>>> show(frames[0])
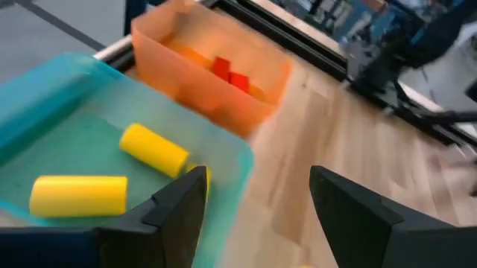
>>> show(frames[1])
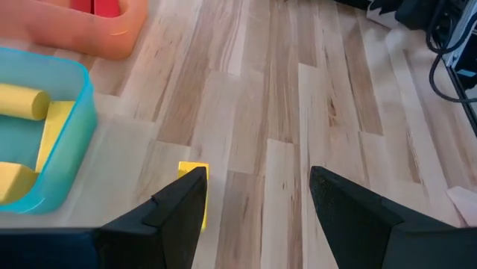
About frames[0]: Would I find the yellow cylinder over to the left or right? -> Left.
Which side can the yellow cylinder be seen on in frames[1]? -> Left.
